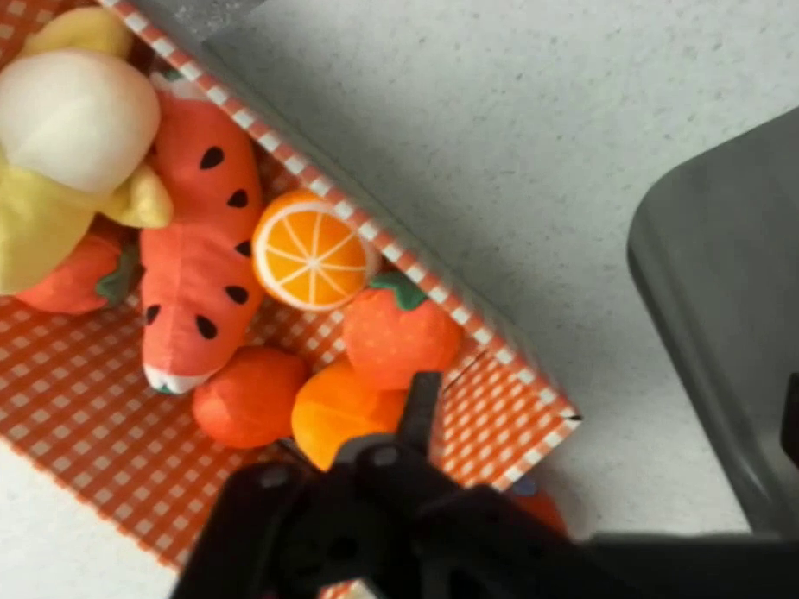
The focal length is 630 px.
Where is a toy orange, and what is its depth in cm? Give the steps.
Location: (314, 257)
Edge pixels: (262, 217), (351, 296)
Apparent span = √((351 − 262)² + (296 − 217)²) = 119 px
Physical span ≈ 5.1 cm
Depth = focal length × physical span ÷ apparent span = 630 × 5.1 ÷ 119 = 27.0 cm
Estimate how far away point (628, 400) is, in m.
0.328
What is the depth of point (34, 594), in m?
0.419
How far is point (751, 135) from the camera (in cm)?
28.0
